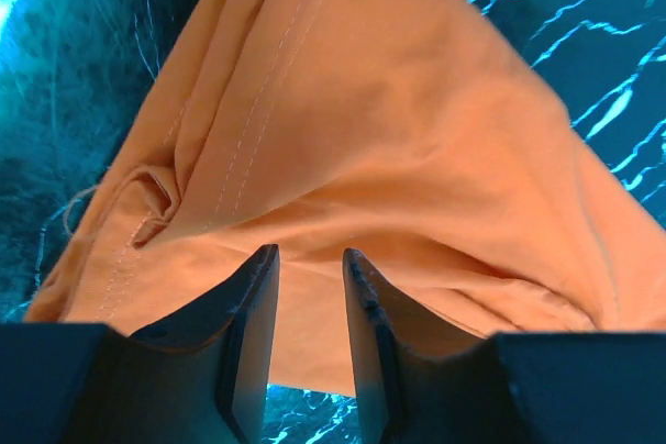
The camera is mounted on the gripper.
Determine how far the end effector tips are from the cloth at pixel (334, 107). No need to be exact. 5 centimeters.
